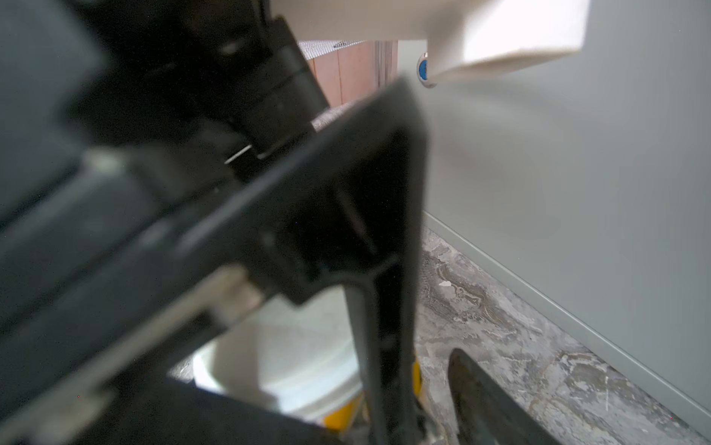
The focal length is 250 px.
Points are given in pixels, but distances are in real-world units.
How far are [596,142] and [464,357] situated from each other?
164 mm

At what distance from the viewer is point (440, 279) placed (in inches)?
11.34

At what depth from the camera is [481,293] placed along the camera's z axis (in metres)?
0.275

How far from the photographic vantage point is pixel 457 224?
0.296 m

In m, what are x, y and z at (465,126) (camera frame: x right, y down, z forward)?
(0.098, -0.081, 0.234)

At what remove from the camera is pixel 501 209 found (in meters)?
0.242

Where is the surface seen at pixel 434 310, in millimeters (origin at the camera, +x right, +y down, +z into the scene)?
(79, 83, 265)

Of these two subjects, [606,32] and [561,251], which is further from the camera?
[561,251]

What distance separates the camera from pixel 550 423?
202 mm

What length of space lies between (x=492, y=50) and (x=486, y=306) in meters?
0.252

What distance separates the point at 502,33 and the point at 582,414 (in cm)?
26.4

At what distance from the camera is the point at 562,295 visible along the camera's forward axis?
0.763ft

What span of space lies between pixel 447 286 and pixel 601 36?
0.212 meters

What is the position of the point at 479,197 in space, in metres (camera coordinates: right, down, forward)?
(0.120, -0.023, 0.255)

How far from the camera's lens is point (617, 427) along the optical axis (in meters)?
0.200

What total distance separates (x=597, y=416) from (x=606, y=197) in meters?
0.152

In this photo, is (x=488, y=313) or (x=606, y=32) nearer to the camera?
(x=606, y=32)

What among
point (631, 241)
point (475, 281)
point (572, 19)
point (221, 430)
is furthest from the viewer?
point (475, 281)

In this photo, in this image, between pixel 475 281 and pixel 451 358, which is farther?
pixel 475 281

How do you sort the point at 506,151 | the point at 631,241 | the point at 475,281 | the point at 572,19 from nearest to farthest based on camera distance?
the point at 572,19
the point at 631,241
the point at 506,151
the point at 475,281

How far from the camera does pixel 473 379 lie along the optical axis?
8.2 centimetres

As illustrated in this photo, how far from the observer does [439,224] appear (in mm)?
320

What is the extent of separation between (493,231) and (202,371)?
26.5 centimetres
